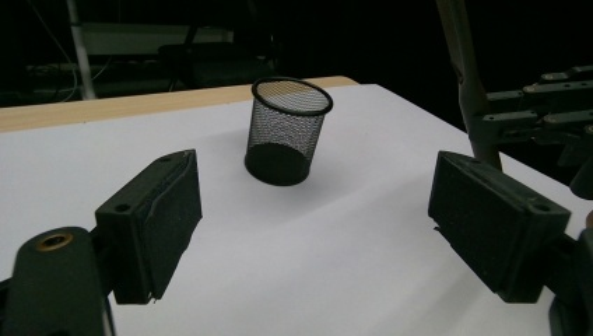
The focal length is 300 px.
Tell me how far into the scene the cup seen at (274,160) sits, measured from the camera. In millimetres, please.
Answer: about 337 millimetres
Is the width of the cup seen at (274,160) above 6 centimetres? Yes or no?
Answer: yes
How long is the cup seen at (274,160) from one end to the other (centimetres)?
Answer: about 12.7 centimetres
